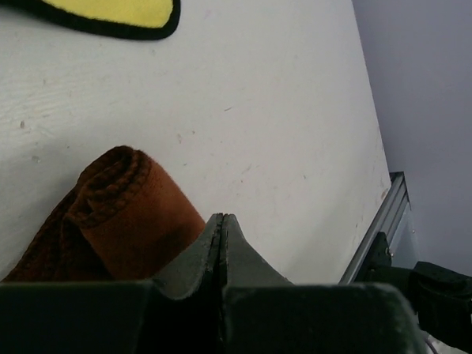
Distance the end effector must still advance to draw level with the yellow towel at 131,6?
About 0.142 m.
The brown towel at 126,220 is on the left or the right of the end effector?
Left.
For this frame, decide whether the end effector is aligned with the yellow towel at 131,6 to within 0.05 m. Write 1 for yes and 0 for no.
0
